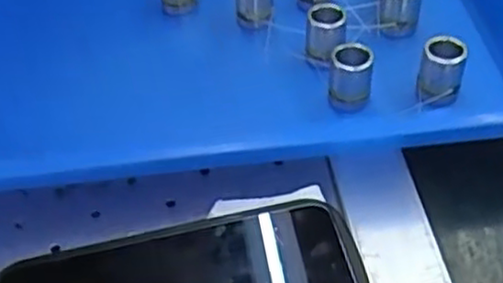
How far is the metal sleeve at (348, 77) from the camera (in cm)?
38.8
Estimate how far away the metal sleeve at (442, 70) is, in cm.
38.2
